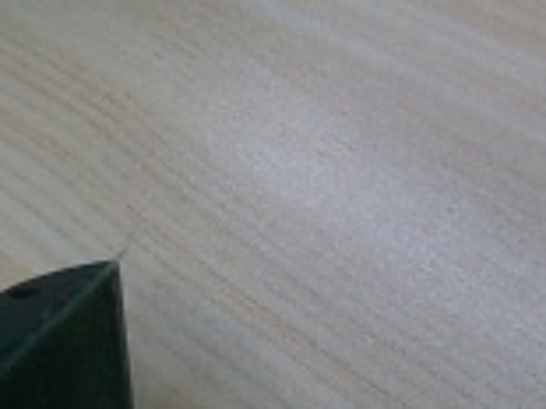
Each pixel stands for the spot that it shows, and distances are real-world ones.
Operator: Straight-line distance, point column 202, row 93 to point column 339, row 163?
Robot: 2.6 cm
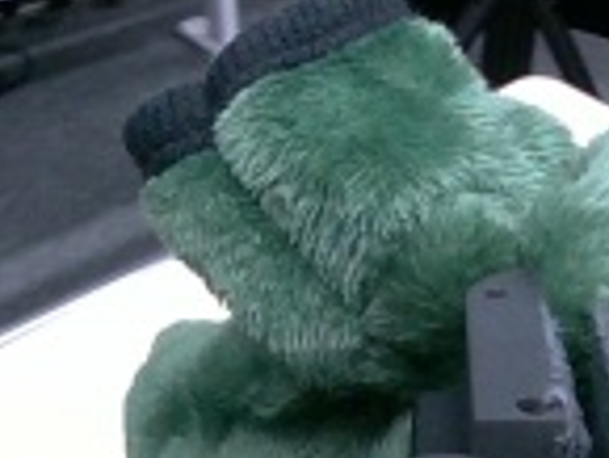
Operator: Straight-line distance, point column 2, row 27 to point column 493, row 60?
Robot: 110.0 cm
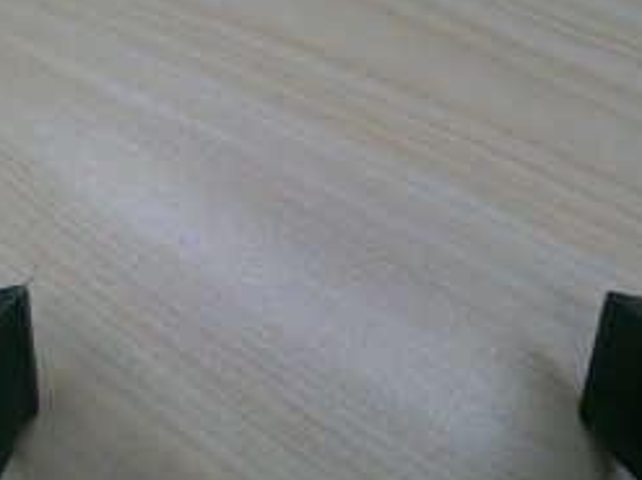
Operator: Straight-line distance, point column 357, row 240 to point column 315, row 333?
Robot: 2.2 cm
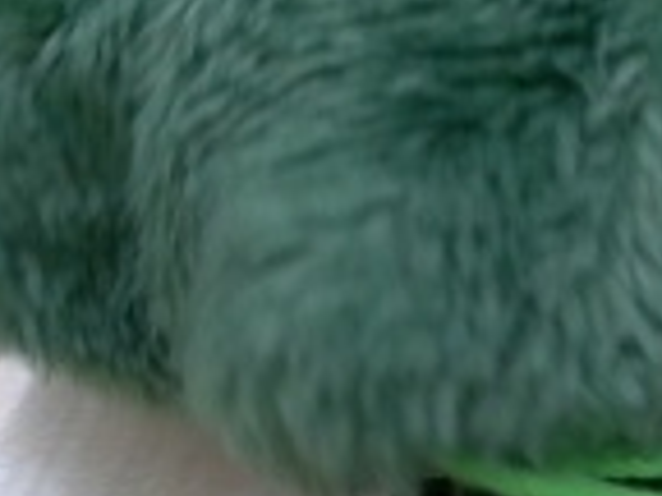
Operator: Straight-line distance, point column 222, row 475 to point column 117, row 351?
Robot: 4.3 cm
